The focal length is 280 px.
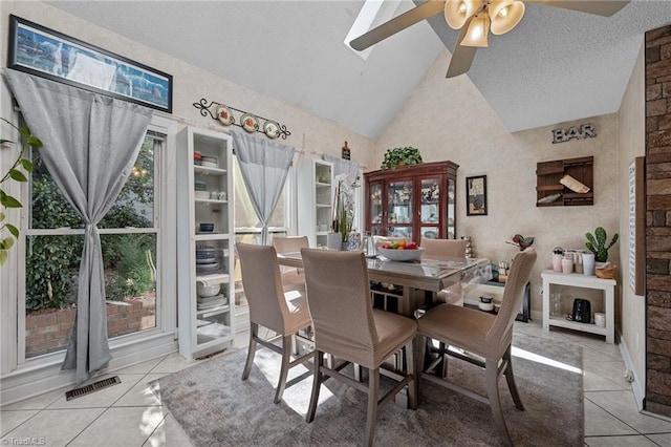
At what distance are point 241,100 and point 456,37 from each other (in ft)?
7.18

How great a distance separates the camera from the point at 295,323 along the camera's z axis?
1.84 metres

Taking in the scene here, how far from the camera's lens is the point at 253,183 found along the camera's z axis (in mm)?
3092

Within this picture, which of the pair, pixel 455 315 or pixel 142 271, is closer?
pixel 455 315

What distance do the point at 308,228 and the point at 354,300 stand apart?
91.9 inches

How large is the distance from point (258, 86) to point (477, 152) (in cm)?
295

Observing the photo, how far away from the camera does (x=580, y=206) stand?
10.3 ft

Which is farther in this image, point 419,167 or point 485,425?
point 419,167

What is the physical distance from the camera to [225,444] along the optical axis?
1441 mm

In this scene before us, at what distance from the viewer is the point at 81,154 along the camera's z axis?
200cm

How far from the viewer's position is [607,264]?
2.77 meters

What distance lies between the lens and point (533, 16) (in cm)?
155

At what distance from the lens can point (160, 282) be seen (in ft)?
8.30

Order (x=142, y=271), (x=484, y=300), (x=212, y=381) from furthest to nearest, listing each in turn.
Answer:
(x=484, y=300) > (x=142, y=271) > (x=212, y=381)

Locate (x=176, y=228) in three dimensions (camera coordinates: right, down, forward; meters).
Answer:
(-1.46, 0.04, 2.55)

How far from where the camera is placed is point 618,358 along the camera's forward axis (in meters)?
2.34

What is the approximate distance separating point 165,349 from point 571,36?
3.78 metres

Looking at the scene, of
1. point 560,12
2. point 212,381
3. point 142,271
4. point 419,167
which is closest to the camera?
point 560,12

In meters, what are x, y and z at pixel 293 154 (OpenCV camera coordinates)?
(-0.53, -0.85, 3.46)

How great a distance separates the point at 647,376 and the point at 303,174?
3.40 m

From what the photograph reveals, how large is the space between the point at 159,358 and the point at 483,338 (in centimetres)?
252

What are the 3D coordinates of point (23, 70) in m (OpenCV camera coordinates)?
(-2.02, -0.99, 1.81)

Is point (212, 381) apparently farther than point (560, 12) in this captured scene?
Yes
